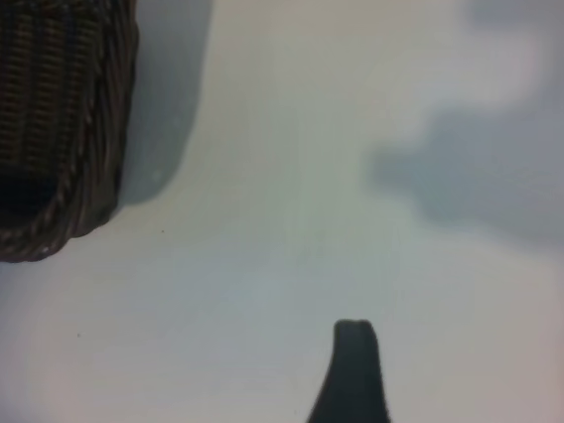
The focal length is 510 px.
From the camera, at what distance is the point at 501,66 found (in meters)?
0.366

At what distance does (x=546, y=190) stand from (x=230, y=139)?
0.221m

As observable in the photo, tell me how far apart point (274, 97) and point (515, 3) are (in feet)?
0.622

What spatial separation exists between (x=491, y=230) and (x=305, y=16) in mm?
206

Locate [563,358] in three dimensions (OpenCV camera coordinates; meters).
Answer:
(0.174, 0.091, 0.319)

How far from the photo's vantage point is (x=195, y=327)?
0.347m

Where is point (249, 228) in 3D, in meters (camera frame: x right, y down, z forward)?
(-0.023, 0.012, 0.357)

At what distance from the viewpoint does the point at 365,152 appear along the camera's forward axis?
359 mm

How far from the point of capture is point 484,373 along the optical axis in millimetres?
322

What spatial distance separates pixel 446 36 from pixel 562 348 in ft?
0.737

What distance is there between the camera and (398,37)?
14.65 inches

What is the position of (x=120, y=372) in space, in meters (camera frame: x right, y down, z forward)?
(-0.107, 0.107, 0.346)

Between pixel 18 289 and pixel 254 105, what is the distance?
0.212 metres

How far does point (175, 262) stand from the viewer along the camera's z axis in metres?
0.358

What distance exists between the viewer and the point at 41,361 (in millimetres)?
352

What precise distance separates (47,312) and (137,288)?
2.54 inches

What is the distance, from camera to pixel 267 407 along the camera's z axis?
0.331 meters

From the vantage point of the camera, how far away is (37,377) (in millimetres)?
351
